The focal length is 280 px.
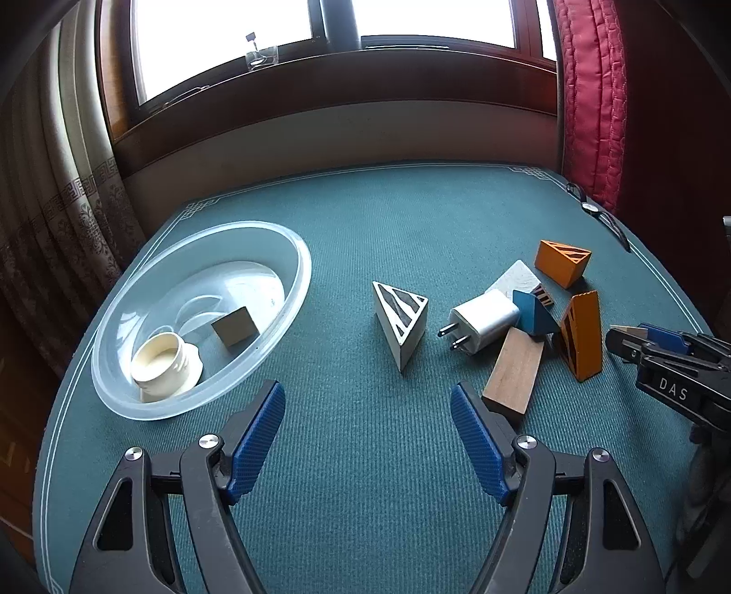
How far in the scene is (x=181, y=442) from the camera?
0.140 metres

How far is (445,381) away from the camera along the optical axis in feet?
0.529

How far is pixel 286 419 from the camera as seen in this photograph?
0.153 meters

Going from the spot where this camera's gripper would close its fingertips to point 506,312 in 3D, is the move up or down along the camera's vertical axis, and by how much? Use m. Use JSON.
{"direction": "up", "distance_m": 0.032}

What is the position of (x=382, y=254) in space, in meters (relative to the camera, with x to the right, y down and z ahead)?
(0.015, -0.051, 0.258)

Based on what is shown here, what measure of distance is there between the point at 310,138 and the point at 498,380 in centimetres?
52.0

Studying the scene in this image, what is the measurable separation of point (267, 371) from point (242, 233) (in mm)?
162

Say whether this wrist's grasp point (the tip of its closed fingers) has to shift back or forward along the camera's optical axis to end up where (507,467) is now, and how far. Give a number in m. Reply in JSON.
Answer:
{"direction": "back", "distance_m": 0.068}

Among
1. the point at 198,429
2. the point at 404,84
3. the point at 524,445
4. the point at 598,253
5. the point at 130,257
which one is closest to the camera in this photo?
the point at 524,445

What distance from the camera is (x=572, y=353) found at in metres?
0.148

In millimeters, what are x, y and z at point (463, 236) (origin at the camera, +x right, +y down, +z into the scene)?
(101, -74, 269)

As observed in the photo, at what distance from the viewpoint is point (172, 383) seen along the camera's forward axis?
153mm

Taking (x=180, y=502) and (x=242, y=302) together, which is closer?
(x=180, y=502)

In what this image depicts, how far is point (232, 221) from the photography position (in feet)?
1.173

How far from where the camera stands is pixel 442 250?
25.5 cm

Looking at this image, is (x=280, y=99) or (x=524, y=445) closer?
(x=524, y=445)

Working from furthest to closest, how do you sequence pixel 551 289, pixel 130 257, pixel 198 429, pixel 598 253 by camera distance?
pixel 130 257, pixel 598 253, pixel 551 289, pixel 198 429

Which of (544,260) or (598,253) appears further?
(598,253)

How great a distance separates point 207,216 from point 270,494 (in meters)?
0.422

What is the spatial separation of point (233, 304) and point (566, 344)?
0.264m

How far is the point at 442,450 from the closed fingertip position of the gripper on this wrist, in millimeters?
58

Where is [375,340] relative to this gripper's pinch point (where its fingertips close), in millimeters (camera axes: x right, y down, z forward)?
(7, -14, 59)

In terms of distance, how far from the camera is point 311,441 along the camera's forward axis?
5.61 inches

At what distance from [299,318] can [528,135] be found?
59.2 cm

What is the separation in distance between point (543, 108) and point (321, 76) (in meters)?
0.463

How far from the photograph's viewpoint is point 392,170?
426mm

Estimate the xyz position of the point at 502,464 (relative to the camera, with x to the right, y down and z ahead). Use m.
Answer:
(0.039, 0.044, 0.064)
